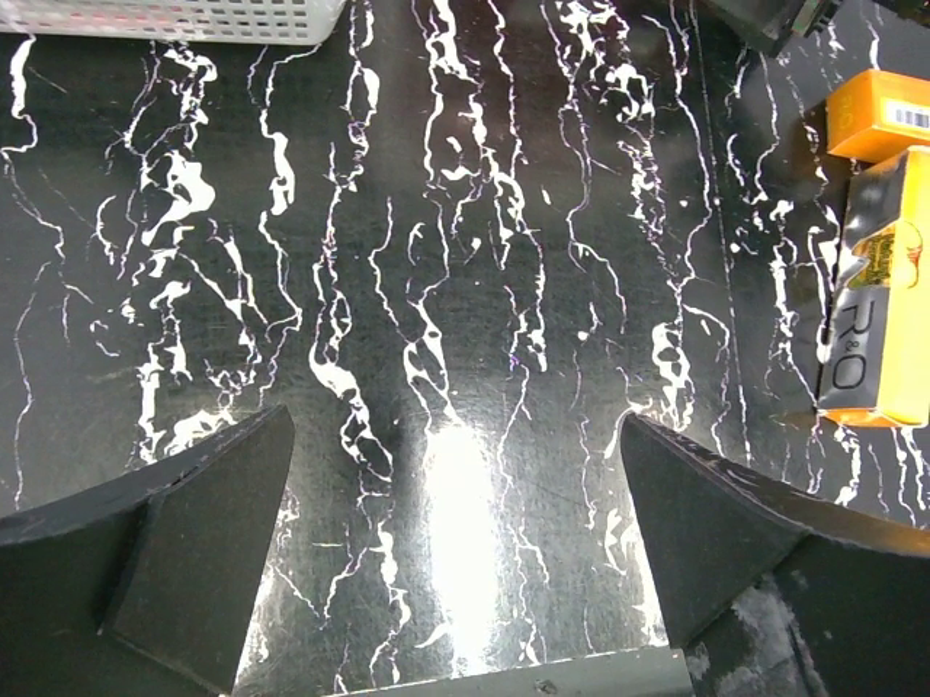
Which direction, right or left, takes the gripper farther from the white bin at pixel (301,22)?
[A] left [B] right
[B]
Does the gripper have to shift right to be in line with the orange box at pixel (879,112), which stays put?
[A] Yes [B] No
[A]
